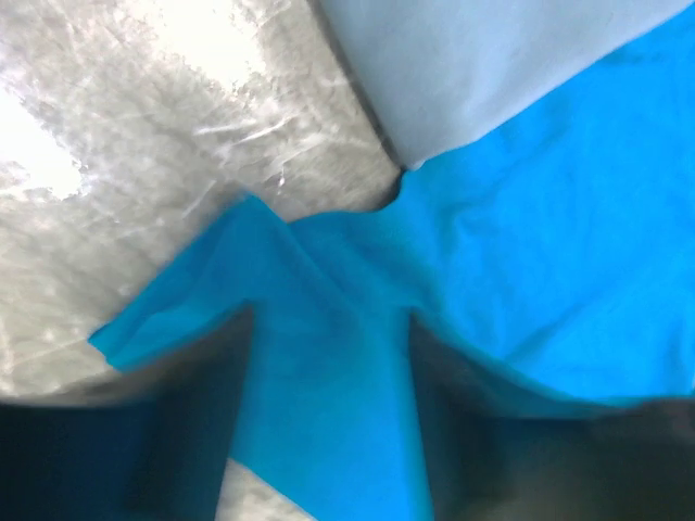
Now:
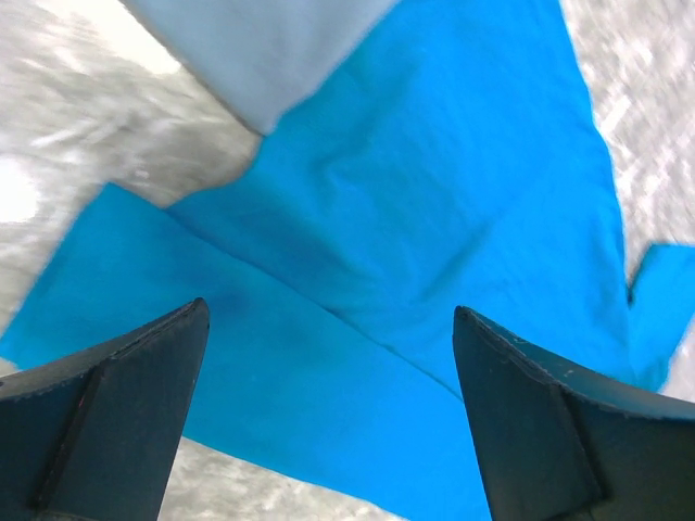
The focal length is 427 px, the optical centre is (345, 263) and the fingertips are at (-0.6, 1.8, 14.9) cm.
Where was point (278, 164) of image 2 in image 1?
[411, 200]
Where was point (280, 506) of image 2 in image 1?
out of view
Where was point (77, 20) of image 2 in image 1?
[268, 21]
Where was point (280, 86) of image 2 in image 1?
[446, 125]
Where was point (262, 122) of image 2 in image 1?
[415, 155]
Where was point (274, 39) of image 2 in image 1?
[458, 79]
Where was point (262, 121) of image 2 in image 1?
[415, 154]
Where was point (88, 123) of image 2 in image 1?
[248, 121]
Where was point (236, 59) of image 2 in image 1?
[415, 89]
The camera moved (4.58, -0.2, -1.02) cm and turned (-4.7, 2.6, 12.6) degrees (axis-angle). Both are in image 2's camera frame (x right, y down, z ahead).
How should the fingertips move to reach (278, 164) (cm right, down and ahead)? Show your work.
Same point in image 1: (411, 200)
Lens distortion: small
With the camera's turn undone = (411, 200) rotated by (4.7, -2.6, -12.6) degrees = (373, 153)
Disparity in x = 373 - 278 = 95 px
Pixels from centre = 373 - 345 = 28 px
Depth = (focal length × move right - pixels from centre × move ahead) / disparity = (427 × 4.58 - 28 × (-1.02)) / 95 = (1955.66 - (-28.56)) / 95 = 1984.22 / 95 = 20.9 cm
Right of the camera = (x - centre x) × depth / focal length = (278 - 345) × 20.9 / 427 = -3.3 cm
Down from the camera = (y - centre y) × depth / focal length = (164 - 263) × 20.9 / 427 = -4.8 cm
Offset = (right, down, depth) - fingertips = (-3.3, -4.8, 20.9) - (-0.6, 1.8, 14.9) = (-2.7, -6.6, 6.0) cm
Would closing now pinch that exact spot? no
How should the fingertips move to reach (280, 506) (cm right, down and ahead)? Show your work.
Same point in image 1: out of view, so can't triangulate
Depth ≈ 30.1 cm
Right of the camera ≈ -4.7 cm
Down from the camera ≈ 17.4 cm
Offset = (right, down, depth) - fingertips = (-4.7, 17.4, 30.1) - (-0.6, 1.8, 14.9) = (-4.1, 15.6, 15.2) cm
Would closing now pinch that exact spot? no
